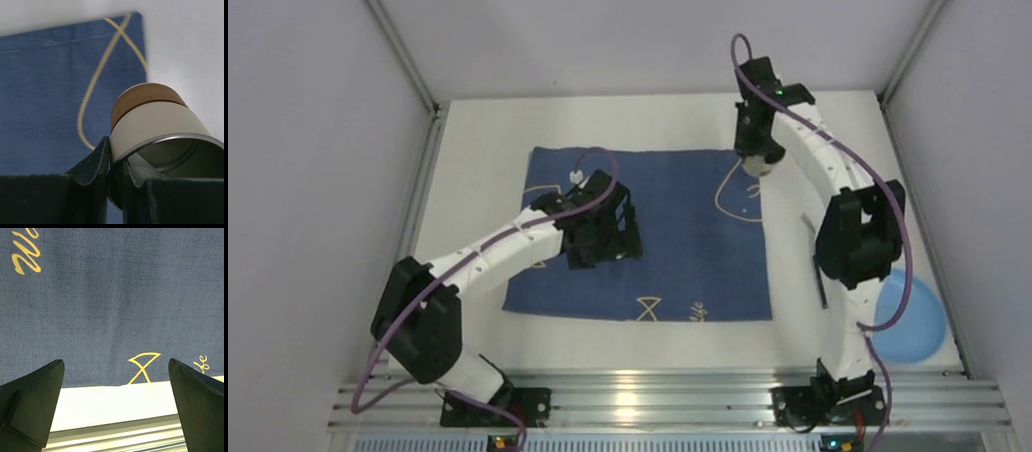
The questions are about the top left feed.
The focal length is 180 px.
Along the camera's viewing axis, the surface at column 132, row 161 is 3.6 in out.
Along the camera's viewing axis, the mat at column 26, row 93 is 10.1 in out.
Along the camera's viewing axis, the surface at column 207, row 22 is 8.6 in out.
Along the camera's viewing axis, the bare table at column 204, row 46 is 9.0 in out.
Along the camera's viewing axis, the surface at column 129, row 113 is 4.8 in out.
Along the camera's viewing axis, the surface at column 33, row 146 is 11.2 in out.
